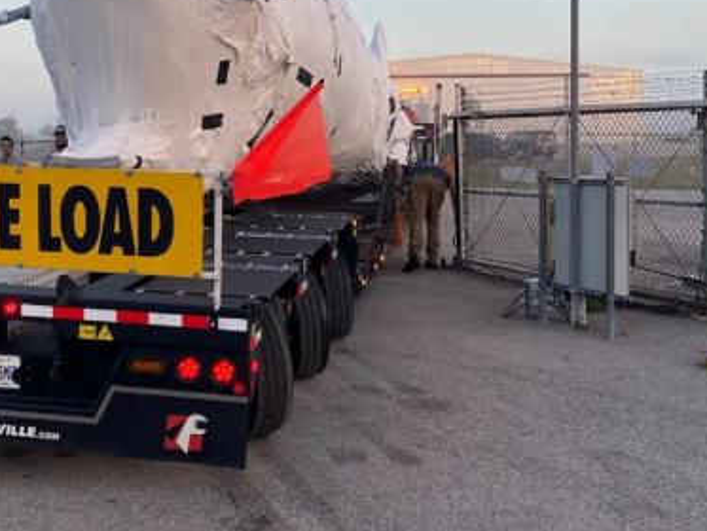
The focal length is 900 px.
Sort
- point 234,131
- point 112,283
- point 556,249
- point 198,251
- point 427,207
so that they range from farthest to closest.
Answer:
point 427,207 → point 556,249 → point 234,131 → point 112,283 → point 198,251

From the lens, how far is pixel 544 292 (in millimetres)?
9128

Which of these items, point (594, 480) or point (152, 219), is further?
point (594, 480)

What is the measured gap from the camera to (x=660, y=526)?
4.41m

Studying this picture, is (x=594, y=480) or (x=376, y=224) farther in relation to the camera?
(x=376, y=224)

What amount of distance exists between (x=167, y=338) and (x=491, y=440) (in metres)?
2.20

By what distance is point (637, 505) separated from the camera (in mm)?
4637

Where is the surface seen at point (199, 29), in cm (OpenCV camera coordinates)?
(-92, -143, 530)

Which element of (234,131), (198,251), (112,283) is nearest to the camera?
(198,251)

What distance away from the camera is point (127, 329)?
4.23 m

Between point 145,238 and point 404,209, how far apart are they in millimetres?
9383

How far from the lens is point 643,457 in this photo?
532cm

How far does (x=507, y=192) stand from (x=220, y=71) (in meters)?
6.82

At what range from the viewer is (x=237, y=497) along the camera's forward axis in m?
4.53

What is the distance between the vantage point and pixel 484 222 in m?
12.6

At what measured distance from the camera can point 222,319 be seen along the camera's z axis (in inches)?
166

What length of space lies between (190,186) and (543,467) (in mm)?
2511

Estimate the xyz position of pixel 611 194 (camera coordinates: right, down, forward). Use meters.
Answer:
(2.21, -0.63, 8.16)

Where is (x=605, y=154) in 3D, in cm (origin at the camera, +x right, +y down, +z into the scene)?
(269, -122, 1012)

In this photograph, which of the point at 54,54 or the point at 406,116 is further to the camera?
the point at 406,116

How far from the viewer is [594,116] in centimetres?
1062

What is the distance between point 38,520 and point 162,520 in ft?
1.88

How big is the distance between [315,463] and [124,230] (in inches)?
71.3
